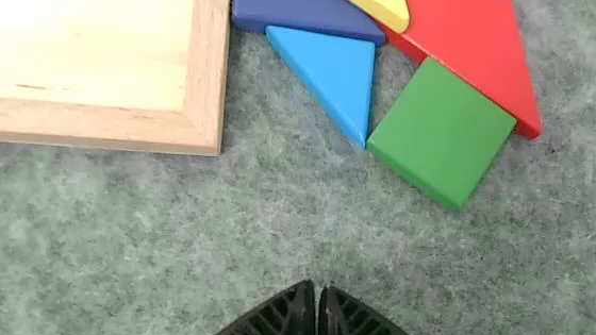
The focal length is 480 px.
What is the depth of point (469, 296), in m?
0.147
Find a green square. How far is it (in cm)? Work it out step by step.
Position in the image: (442, 133)
Opposite edges: (394, 101), (488, 168)
Size in the image = sqrt((488 - 394)**2 + (168 - 101)**2) = 115 px
Physical size ~ 3.5 cm
Depth = focal length * physical size / size in the image = 480 * 3.5 / 115 = 14.6 cm
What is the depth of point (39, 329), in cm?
12.9
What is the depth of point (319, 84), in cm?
14.4
